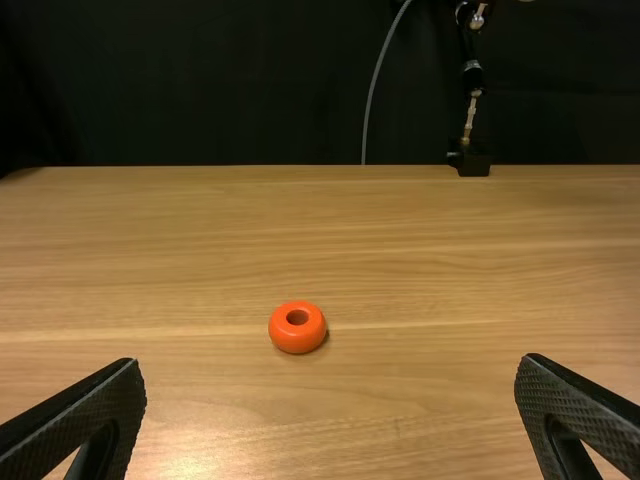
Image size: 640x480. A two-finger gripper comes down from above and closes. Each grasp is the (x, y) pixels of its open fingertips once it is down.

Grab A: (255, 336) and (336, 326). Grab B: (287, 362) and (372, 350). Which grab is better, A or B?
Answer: A

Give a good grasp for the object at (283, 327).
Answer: [[255, 335], [338, 332]]

